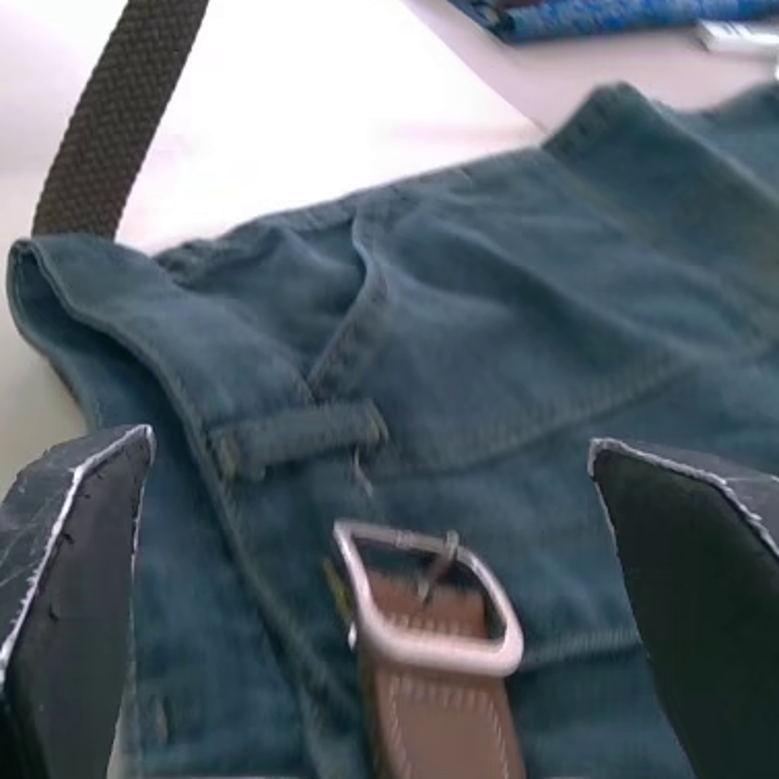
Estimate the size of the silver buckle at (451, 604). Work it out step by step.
Real span ≈ 3.6 cm
Opposite edges: (352, 590), (513, 613)
Span in pixels = √((513 − 352)² + (613 − 590)²) = 163 px
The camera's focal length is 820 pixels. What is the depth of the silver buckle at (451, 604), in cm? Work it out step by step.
Distance from the camera = focal length × real span ÷ span in pixels = 820 × 3.6 ÷ 163 = 18.1 cm
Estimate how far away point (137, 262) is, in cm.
26.0
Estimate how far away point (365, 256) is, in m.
0.303
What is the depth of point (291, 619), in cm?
18.5
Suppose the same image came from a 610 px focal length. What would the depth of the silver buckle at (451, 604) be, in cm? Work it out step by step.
Distance from the camera = focal length × real span ÷ span in pixels = 610 × 3.6 ÷ 163 = 13.5 cm
